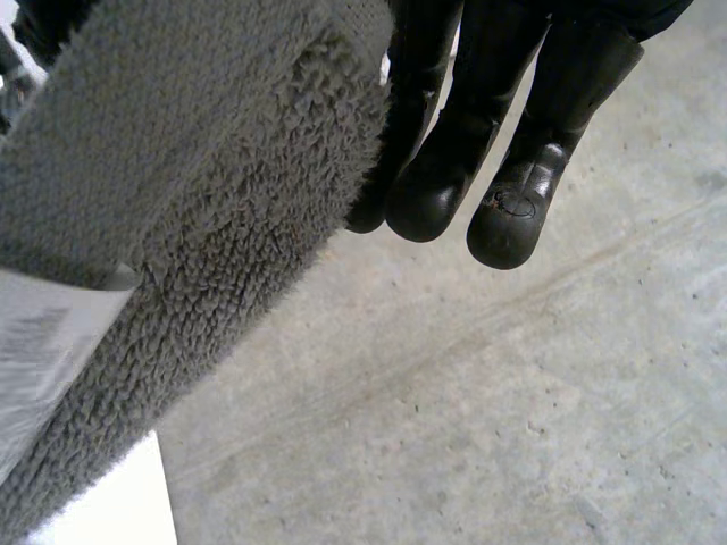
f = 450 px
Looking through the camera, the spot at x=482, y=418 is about 674 mm away.
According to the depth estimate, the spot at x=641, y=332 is 679 mm from the camera.
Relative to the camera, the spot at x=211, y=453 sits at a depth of 743 mm.
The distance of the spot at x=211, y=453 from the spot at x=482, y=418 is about 445 mm.
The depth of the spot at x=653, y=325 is 679 mm.
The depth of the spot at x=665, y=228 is 742 mm.
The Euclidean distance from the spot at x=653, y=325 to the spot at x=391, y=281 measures 418 mm.
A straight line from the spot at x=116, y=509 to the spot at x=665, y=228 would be 943 mm long.
